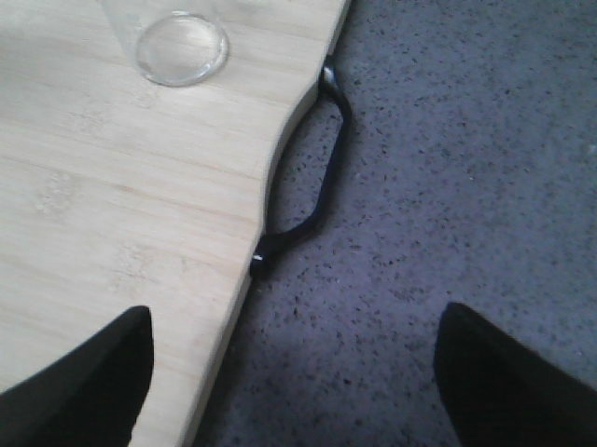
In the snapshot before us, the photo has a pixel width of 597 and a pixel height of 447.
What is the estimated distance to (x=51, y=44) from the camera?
218mm

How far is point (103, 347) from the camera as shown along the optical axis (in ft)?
0.297

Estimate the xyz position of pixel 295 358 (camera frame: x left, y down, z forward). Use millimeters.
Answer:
(3, 55, 173)

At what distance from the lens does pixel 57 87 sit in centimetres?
20.7

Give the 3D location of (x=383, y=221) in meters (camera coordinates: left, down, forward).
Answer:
(-0.035, 0.003, 0.197)

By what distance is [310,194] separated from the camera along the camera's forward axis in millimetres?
201

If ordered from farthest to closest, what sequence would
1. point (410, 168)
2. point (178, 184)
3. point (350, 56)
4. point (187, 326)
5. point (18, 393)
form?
point (350, 56), point (410, 168), point (178, 184), point (187, 326), point (18, 393)

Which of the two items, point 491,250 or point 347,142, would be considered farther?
point 347,142

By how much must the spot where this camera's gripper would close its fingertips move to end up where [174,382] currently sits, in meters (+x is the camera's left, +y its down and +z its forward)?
(0.043, 0.024, 0.036)

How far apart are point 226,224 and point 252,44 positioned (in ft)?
0.308

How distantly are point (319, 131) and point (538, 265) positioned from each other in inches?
4.34

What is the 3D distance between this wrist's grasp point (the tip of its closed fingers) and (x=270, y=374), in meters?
0.061

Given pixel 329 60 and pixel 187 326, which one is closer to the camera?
pixel 187 326

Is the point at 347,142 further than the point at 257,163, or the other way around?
the point at 347,142

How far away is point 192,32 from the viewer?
21.3cm

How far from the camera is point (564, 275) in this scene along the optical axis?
186mm

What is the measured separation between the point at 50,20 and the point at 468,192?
0.215m

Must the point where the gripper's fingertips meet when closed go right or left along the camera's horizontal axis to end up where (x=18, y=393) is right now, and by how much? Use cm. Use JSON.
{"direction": "left", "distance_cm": 4.7}

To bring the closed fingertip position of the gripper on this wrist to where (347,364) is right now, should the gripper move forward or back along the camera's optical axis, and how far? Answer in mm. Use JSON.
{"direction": "forward", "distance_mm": 55}

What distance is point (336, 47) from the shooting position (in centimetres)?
23.9

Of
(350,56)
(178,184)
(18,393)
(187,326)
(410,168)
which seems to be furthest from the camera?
(350,56)

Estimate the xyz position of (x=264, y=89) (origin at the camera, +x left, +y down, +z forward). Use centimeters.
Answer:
(1.7, -5.6, 20.5)

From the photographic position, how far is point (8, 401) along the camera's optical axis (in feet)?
0.238

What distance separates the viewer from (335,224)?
7.72 inches

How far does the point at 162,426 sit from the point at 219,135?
0.113 metres

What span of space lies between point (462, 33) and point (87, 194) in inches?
7.86
